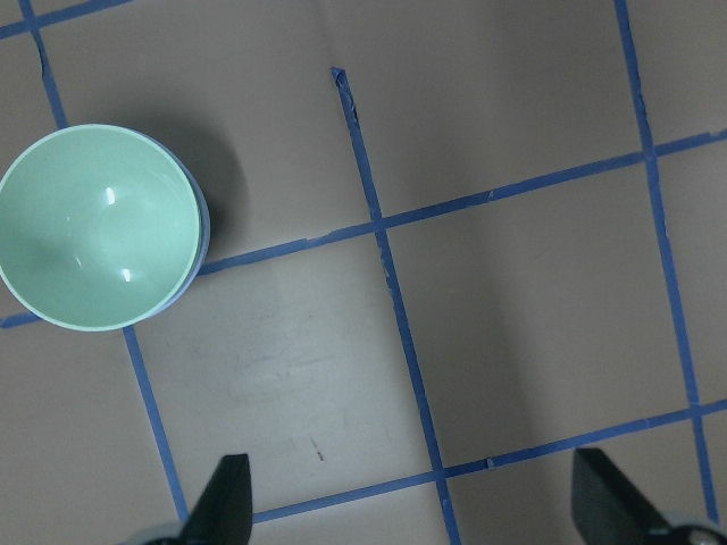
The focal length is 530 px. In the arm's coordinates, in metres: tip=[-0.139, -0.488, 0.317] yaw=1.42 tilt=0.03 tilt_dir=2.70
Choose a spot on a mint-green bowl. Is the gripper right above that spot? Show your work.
Mint-green bowl: pixel (105, 220)
Going straight down, the gripper lands at: (380, 310)
Offset right in the picture: about -0.234 m
Offset up in the picture: about 0.085 m
Picture right, in the arm's axes = (cos(yaw), sin(yaw)) = (cos(1.42), sin(1.42)) = (0.150, 0.989)
Picture up, in the arm's axes = (-sin(yaw), cos(yaw)) = (-0.989, 0.150)
Move = offset right * picture right + offset up * picture up = -0.234 * (0.150, 0.989) + 0.085 * (-0.989, 0.150) = (-0.119, -0.219) m
Goal = tip + move = (-0.139, -0.488) + (-0.119, -0.219) = (-0.258, -0.707) m
Length of the move = sqrt((-0.119)^2 + (-0.219)^2) = 0.249 m
Lined up (within 0.02 m)? 0.249 >= 0.02, so no
